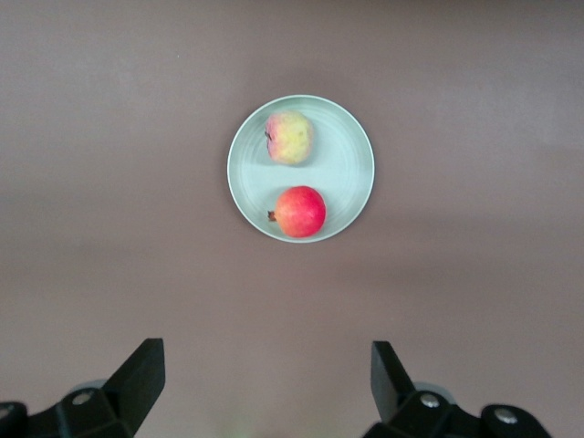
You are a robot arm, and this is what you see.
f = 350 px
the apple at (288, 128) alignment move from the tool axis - right by 6 millimeters; up by 148 millimeters
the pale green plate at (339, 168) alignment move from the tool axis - right by 87 millimeters; up by 96 millimeters
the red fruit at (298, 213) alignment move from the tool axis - right by 21 millimeters; up by 28 millimeters
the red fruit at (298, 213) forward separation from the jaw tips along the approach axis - 361 millimeters
